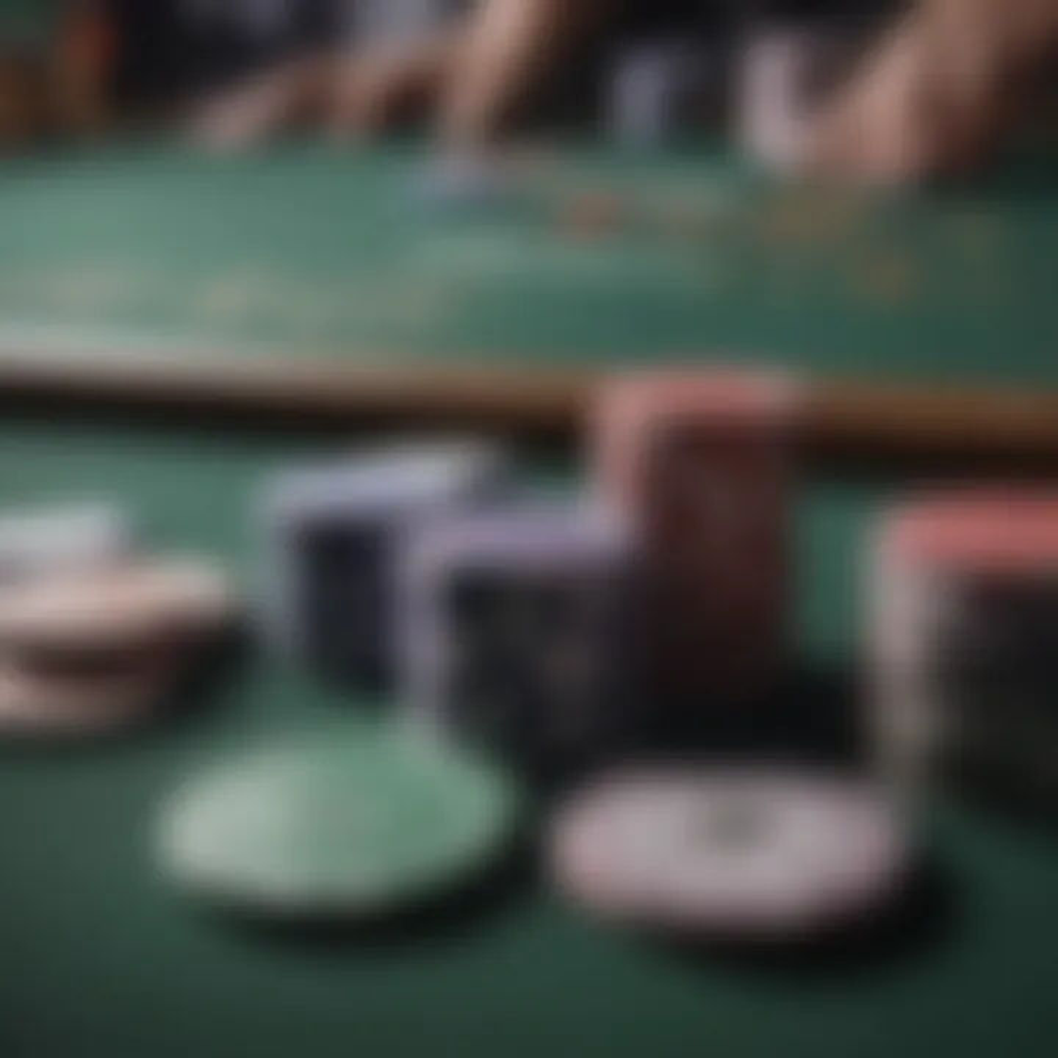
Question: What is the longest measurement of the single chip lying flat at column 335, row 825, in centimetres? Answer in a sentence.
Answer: I'd guess 3.9 centimetres.

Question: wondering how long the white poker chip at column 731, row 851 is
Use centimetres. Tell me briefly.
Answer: Probably 3.9 centimetres.

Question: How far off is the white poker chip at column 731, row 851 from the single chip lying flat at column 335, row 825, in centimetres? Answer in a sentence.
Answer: It comes to 4.4 centimetres.

